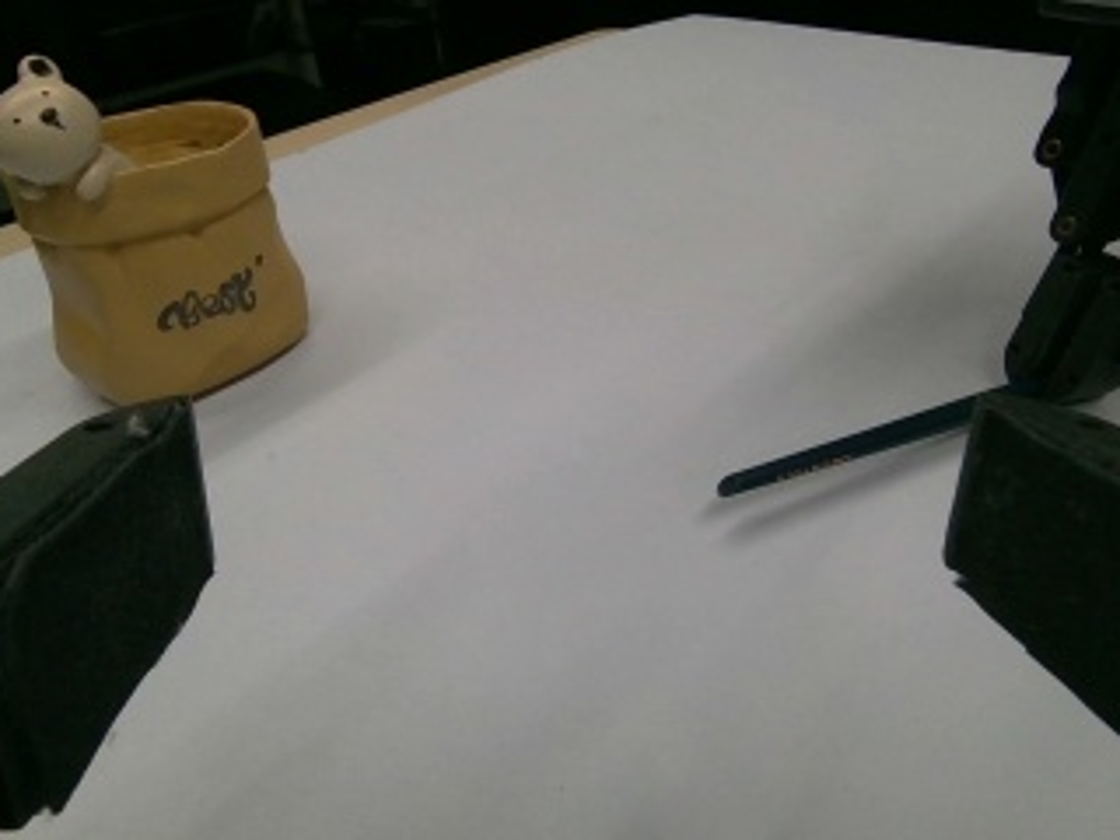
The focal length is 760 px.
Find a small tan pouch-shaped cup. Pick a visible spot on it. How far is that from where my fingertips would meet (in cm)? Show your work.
Where the fingertips would meet: at (592, 433), depth ~ 11.2 cm
Small tan pouch-shaped cup: at (166, 260), depth ~ 22.8 cm
Forward = object depth - fingertip depth = 22.8 - 11.2 = 11.6 cm
Right of the fingertips ~ -11.8 cm
Down from the fingertips ~ -5.0 cm
Straight-line distance = sqrt(forward**2 + right**2 + down**2) = sqrt(11.6**2 + (-11.8)**2 + (-5.0)**2) = 17.3 cm
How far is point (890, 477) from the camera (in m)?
0.21
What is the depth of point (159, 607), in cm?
8.0
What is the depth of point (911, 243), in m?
0.31
